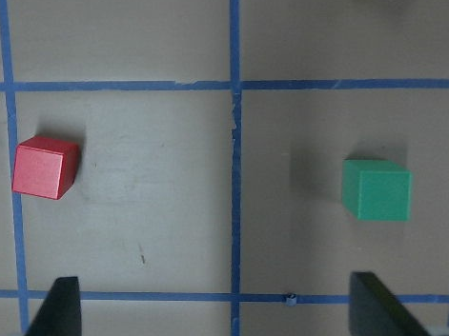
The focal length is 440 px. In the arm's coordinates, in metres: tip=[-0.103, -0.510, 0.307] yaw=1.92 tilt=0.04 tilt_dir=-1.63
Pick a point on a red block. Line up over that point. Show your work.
Red block: at (46, 166)
Going straight down, the gripper lands at: (200, 150)
Gap right in the picture ≈ -0.150 m
Gap up in the picture ≈ -0.006 m
Picture right, in the arm's axes = (cos(yaw), sin(yaw)) = (cos(1.92), sin(1.92)) = (-0.342, 0.940)
Picture up, in the arm's axes = (-sin(yaw), cos(yaw)) = (-0.940, -0.342)
Move = gap right × picture right + gap up × picture up = -0.150 × (-0.342, 0.940) + (-0.006) × (-0.940, -0.342) = (0.057, -0.139) m
Goal = tip + move = (-0.103, -0.510) + (0.057, -0.139) = (-0.046, -0.649) m
Distance to move = √(0.057² + (-0.139)²) = 0.150 m
Lined up before the move (within 0.02 m)? 0.150 ≥ 0.02, so no
